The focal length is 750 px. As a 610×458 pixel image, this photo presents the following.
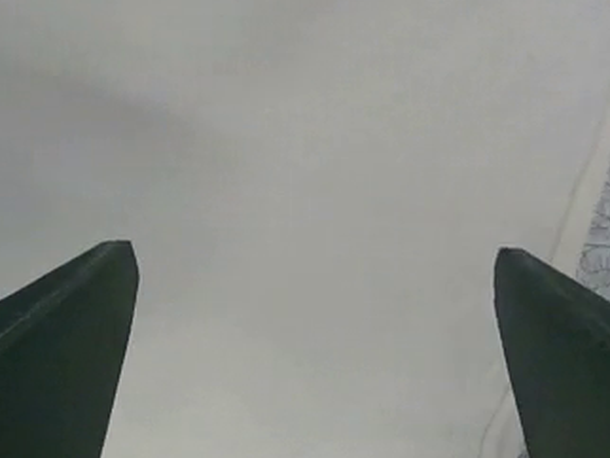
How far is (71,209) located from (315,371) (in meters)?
0.113

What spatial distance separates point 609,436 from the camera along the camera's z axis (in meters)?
0.093

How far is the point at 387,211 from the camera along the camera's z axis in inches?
10.89

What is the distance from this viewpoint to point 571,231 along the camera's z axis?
0.322m

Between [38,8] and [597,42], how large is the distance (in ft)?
0.704

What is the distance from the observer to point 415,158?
27.5cm

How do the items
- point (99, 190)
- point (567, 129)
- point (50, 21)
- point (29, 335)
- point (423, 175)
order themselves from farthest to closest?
point (567, 129) > point (423, 175) > point (99, 190) > point (50, 21) > point (29, 335)

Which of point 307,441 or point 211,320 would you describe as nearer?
point 211,320

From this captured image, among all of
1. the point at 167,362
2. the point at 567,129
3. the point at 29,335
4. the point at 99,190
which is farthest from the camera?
the point at 567,129

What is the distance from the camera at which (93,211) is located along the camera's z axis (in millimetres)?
230

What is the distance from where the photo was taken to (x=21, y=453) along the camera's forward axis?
0.324ft

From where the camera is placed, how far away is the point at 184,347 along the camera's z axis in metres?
0.259

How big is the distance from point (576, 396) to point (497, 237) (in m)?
0.205

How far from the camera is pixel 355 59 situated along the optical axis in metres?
0.252

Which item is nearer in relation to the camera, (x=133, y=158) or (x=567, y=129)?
(x=133, y=158)

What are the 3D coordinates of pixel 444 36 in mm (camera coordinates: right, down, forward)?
(50, -70, 263)

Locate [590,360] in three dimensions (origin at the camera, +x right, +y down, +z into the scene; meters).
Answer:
(0.038, 0.017, 0.099)

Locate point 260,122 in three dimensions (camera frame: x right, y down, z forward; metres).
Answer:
(-0.015, -0.036, 0.244)

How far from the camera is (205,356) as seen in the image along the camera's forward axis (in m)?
0.264

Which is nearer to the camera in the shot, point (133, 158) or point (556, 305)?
point (556, 305)

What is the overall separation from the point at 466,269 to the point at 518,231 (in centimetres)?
2.8

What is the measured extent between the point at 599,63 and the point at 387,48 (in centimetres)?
10.3

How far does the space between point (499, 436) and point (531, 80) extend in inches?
6.39
